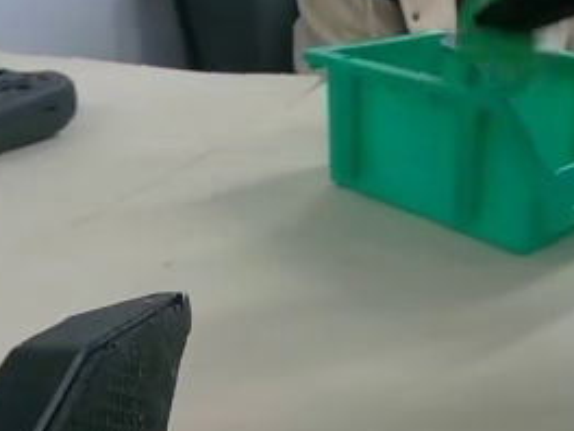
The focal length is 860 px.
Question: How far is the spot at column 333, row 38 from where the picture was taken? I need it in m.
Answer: 0.948 meters.

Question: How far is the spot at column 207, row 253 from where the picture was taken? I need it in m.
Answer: 0.437 meters.

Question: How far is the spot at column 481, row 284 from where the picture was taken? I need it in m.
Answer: 0.398 meters.

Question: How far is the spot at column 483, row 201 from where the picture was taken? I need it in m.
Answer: 0.437 meters.

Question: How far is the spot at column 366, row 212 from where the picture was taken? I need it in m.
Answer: 0.483 meters.

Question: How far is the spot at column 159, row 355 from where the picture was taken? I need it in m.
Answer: 0.095 meters.

